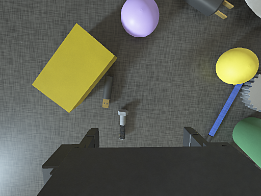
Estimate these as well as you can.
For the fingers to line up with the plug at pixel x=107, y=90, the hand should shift 4.0 centimetres left.
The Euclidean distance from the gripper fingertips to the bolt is 5.9 centimetres.
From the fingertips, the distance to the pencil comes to 13.1 centimetres.
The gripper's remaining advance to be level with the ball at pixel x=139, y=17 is 2.1 centimetres.
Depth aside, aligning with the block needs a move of 6.9 centimetres left and 6.6 centimetres up.
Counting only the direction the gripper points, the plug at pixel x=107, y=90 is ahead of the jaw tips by 5.1 centimetres.
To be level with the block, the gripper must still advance 1.8 centimetres.
